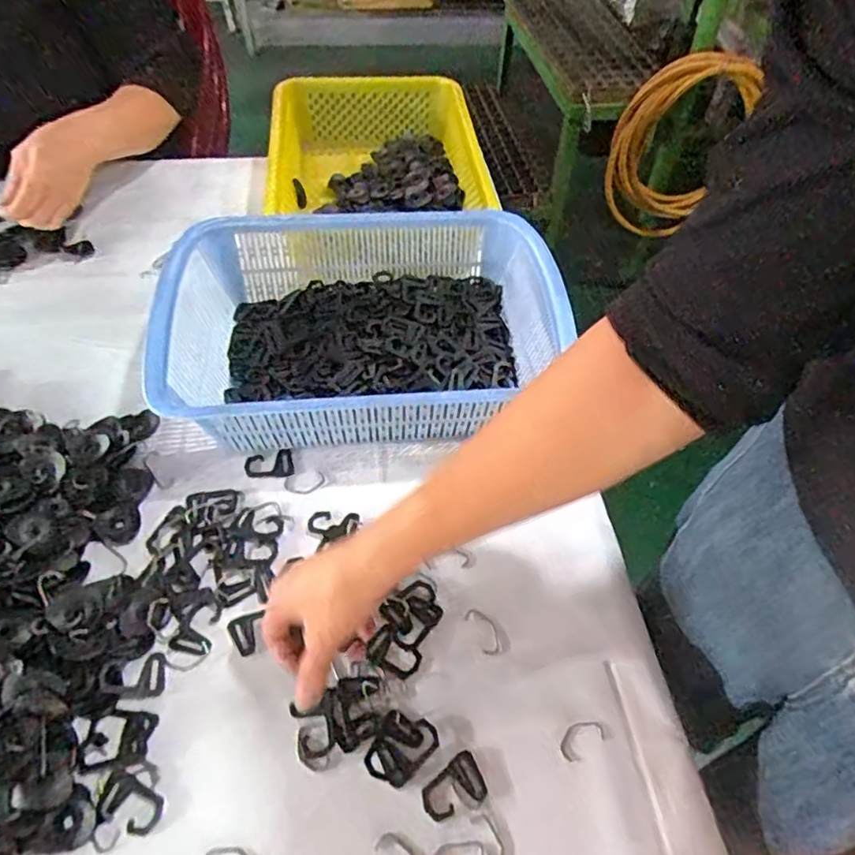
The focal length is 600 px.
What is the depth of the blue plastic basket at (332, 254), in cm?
58.4
